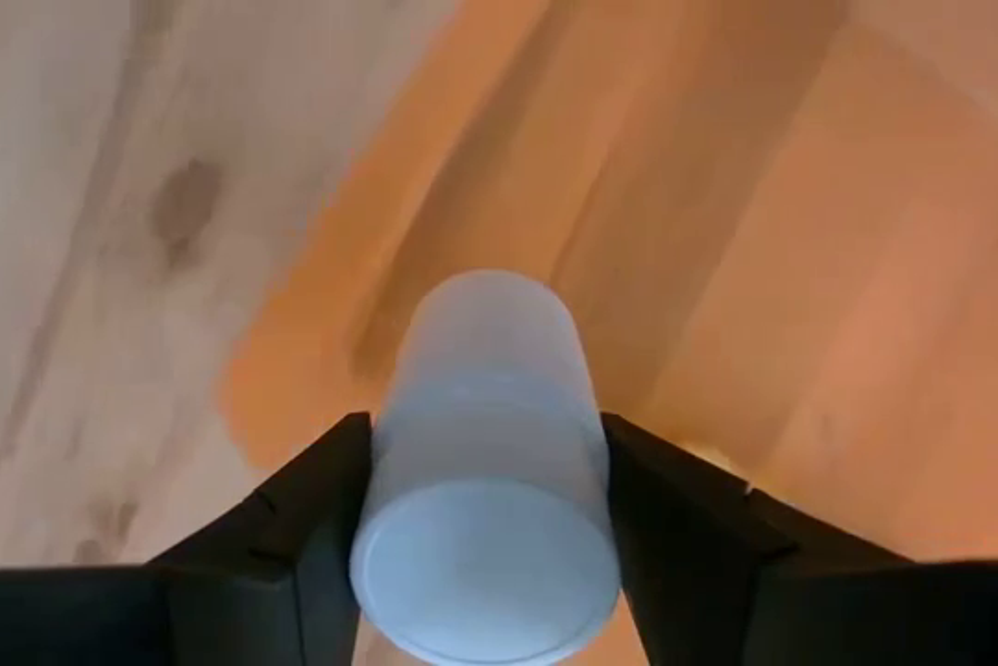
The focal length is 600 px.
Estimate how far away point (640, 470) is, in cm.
8.4
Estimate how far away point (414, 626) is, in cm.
8.2
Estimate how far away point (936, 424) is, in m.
0.182
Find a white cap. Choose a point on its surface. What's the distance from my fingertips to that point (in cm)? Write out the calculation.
Where the fingertips would meet: at (493, 437), depth ≈ 10.9 cm
White cap: at (485, 561), depth ≈ 7.8 cm
Forward = object depth - fingertip depth = 7.8 - 10.9 = -3.1 cm
Right of the fingertips ≈ -0.4 cm
Down from the fingertips ≈ 1.1 cm
Total distance = √(forward² + right² + down²) = √((-3.1)² + (-0.4)² + 1.1²) = 3.3 cm
